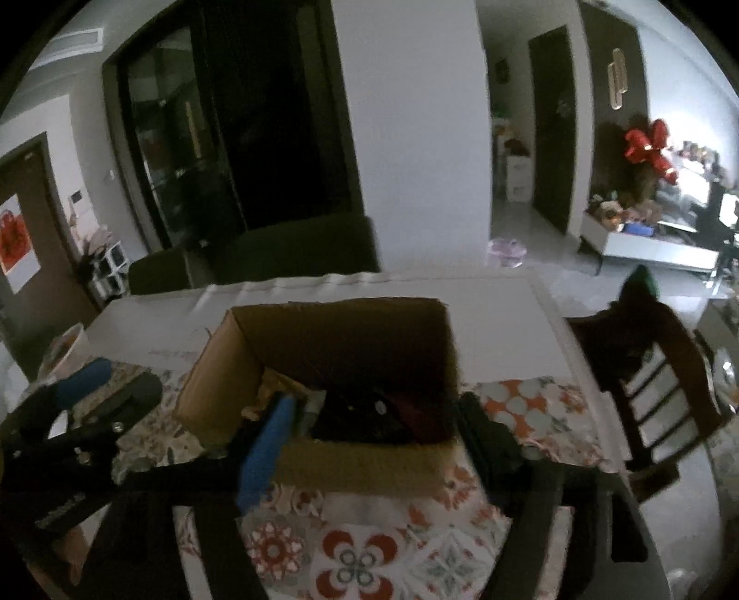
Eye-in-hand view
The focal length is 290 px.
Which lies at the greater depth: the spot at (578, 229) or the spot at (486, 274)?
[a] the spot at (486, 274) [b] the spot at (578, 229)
[b] the spot at (578, 229)

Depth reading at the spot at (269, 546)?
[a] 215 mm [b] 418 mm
[a] 215 mm

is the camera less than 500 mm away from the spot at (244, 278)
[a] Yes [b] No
[b] No

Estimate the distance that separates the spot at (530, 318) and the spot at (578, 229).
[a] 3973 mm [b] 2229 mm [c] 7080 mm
[b] 2229 mm

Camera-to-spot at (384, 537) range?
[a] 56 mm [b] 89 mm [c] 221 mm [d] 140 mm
[c] 221 mm

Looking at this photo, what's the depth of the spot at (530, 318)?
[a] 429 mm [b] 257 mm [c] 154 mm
[a] 429 mm

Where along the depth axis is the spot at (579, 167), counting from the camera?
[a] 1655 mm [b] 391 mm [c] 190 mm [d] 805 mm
[a] 1655 mm

